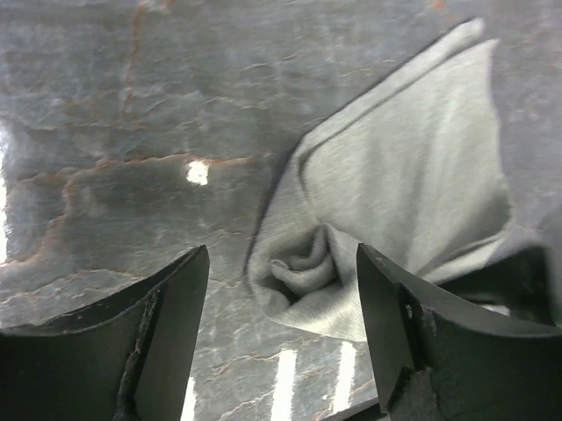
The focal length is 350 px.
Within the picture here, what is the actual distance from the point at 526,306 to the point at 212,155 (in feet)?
0.584

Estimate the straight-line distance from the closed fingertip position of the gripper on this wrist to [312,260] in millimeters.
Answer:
60

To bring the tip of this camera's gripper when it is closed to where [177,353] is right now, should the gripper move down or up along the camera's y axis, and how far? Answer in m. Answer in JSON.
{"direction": "down", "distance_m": 0.026}

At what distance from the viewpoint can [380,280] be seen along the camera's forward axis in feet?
0.372

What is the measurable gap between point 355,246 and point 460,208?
5.20 inches

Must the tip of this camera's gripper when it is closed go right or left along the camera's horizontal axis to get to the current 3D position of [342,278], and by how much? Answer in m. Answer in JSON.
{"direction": "right", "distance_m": 0.035}

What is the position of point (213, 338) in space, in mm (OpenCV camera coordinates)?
(-39, 69, 187)

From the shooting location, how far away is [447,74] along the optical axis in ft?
0.800

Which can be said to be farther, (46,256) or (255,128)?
(255,128)

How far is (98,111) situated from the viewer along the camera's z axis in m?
0.136

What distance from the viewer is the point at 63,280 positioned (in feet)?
0.466

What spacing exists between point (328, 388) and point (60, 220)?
0.206 m

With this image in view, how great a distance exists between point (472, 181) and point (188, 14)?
0.254 m

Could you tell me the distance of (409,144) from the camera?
238 mm

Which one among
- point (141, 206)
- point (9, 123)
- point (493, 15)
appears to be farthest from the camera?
point (493, 15)

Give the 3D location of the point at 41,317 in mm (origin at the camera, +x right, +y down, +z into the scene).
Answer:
(-101, 44, 141)

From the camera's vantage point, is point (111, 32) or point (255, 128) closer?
point (111, 32)

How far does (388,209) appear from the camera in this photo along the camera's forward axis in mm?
240

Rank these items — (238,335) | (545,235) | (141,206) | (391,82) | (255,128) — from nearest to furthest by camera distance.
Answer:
(141,206) → (255,128) → (238,335) → (391,82) → (545,235)

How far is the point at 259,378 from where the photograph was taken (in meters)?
0.210

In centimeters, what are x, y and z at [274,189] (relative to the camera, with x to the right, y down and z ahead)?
(-0.6, -1.2, 18.7)

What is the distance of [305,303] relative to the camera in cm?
20.3

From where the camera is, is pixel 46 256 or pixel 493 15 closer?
pixel 46 256

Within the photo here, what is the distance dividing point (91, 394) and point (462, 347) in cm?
6.9

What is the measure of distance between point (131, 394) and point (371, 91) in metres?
0.195

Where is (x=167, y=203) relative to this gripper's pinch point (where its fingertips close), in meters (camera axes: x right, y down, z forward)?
(-0.053, -0.022, 0.009)

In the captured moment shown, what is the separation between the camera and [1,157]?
123 millimetres
